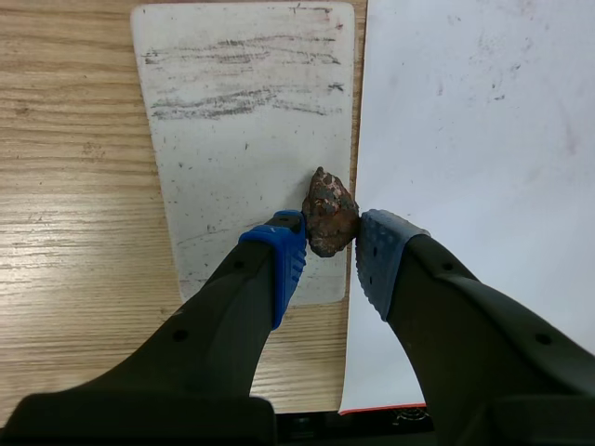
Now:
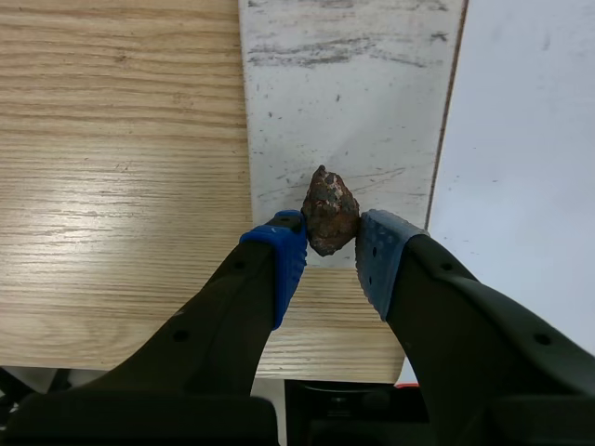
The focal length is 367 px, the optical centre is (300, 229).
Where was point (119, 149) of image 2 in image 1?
[30, 200]
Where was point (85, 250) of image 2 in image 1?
[3, 303]
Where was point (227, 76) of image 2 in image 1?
[137, 126]
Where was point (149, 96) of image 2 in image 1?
[57, 147]
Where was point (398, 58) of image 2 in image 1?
[300, 107]
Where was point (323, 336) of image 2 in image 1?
[263, 371]
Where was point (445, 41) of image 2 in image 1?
[342, 91]
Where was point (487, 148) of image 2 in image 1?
[399, 184]
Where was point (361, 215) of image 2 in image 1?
moved
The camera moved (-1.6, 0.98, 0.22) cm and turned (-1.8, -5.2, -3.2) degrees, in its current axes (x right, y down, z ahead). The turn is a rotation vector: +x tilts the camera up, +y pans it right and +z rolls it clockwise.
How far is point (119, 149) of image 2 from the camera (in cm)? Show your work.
In image 1: (30, 200)
Lens distortion: small
With the camera's turn undone = (30, 200) rotated by (1.8, 5.2, 3.2) degrees = (80, 177)
Parallax in x = 80 − 119 = -39 px
Pixels from centre = 80 − 300 = -220 px
Depth = (focal length × move right − pixels from centre × move ahead) / parallax = (367 × (-1.6) − (-220) × 0.22) / (-39) = (-587.2 − (-48.4)) / (-39) = -538.8 / (-39) = 13.8 cm
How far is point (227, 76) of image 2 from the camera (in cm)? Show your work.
In image 1: (137, 126)
Lens distortion: small
With the camera's turn undone = (137, 126) rotated by (1.8, 5.2, 3.2) degrees = (180, 109)
Parallax in x = 180 − 227 = -47 px
Pixels from centre = 180 − 300 = -120 px
Depth = (focal length × move right − pixels from centre × move ahead) / parallax = (367 × (-1.6) − (-120) × 0.22) / (-47) = (-587.2 − (-26.4)) / (-47) = -560.8 / (-47) = 11.9 cm
